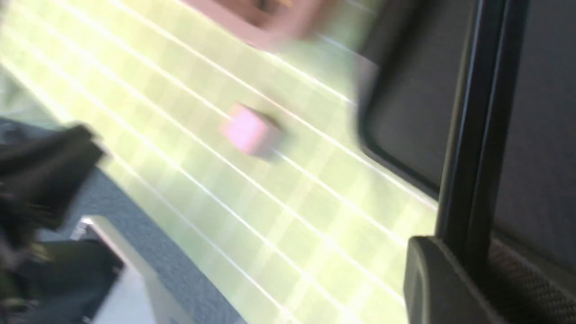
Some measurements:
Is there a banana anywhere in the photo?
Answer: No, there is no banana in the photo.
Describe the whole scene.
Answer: A small pink cube sits on a pale green surface crossed by light lines. A pinkish-brown container is partly visible at the top, and a large black object fills much of the right side. Dark gripper parts show at the edges, with a blue-grey surface at the lower left.
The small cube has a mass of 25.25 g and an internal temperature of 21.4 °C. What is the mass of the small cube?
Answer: The small cube has a mass of 25.25 g.
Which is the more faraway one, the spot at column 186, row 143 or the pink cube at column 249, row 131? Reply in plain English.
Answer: My answer is the spot at column 186, row 143.
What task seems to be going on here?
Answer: A gripper seems to be moving in to pick up a small object, perhaps to put it in a container.
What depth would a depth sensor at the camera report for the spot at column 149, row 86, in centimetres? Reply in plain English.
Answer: 51.2 cm.
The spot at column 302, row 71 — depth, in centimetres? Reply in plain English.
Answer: About 41.9 cm.
